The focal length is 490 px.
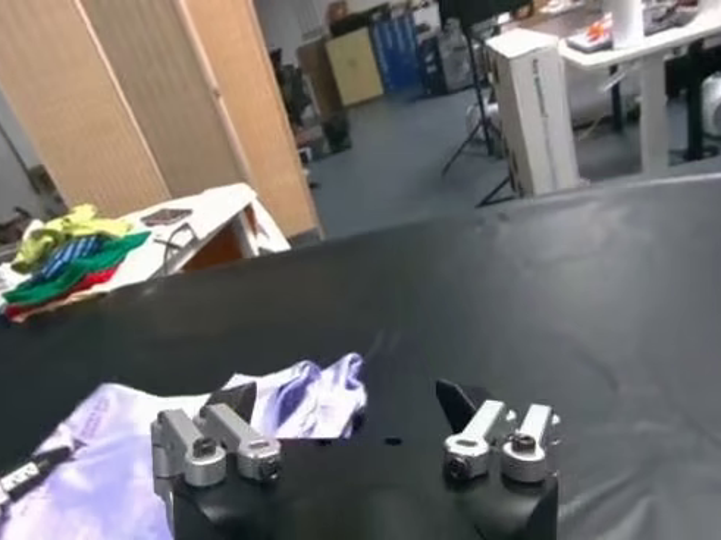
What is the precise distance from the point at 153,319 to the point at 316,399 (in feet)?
1.40

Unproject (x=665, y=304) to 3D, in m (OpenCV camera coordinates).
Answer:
(0.243, 0.028, 0.402)

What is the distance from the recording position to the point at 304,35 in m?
7.28

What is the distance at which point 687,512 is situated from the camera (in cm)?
25.8

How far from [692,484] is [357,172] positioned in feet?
13.52

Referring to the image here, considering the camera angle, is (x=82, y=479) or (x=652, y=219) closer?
(x=82, y=479)

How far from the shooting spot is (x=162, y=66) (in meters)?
2.19

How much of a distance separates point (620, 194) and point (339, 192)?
338.5cm

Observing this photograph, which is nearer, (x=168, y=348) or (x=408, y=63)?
(x=168, y=348)

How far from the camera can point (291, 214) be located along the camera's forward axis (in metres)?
2.83

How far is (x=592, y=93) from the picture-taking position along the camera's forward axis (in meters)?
3.40

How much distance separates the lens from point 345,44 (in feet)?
25.02

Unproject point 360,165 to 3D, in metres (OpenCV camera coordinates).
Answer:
(-0.009, -0.953, 4.433)

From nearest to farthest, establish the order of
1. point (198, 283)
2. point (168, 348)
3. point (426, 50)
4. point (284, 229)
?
point (168, 348)
point (198, 283)
point (284, 229)
point (426, 50)

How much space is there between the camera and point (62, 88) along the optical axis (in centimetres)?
220.3

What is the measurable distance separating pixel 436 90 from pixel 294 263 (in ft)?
20.65

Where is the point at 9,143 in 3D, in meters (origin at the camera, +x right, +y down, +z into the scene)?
(-2.981, -1.080, 3.874)

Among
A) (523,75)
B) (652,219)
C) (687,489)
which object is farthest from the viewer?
(523,75)

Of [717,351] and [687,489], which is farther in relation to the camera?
[717,351]

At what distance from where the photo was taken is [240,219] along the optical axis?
137.2cm

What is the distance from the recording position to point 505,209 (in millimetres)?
644

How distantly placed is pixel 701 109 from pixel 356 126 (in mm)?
4460

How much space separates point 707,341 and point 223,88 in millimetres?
2370
